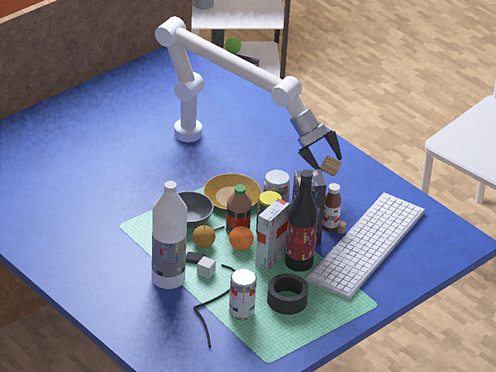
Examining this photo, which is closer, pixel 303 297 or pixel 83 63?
pixel 303 297

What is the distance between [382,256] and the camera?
4.391m

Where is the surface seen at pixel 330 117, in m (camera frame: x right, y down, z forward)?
(0.314, -0.261, 6.278)

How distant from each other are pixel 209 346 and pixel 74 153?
2.843 feet

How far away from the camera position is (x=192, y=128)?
475.9cm

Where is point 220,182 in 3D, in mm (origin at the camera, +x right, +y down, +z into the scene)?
(-77, -10, 4609)

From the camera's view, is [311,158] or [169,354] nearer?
[169,354]

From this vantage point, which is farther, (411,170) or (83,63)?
(411,170)

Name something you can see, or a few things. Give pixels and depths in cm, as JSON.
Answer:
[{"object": "cube", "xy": [330, 165], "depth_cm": 452.6}, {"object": "plate", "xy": [225, 188], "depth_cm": 460.2}]

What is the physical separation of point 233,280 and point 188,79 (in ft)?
2.516

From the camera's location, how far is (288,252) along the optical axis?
4.329 m

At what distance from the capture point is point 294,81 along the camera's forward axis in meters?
4.519

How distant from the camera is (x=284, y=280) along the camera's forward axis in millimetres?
4264

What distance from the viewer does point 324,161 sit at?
4.547 m

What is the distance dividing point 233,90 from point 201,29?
5.789ft

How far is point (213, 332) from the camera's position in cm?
415.9

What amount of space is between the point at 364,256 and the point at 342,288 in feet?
0.463

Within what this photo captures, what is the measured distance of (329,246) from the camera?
4440 mm
